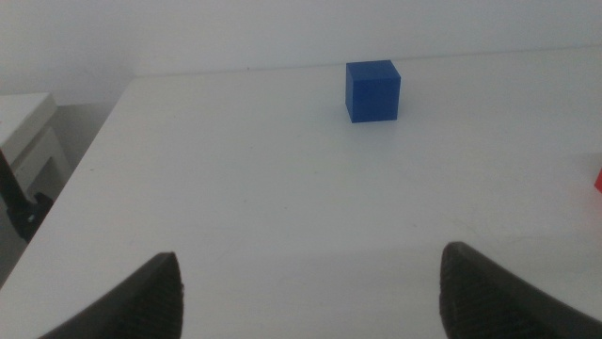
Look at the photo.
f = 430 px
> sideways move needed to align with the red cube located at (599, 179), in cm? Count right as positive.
24.6
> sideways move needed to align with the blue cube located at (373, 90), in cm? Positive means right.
7.3
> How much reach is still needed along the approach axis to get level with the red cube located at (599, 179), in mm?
230
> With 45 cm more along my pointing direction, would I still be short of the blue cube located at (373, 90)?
Nope
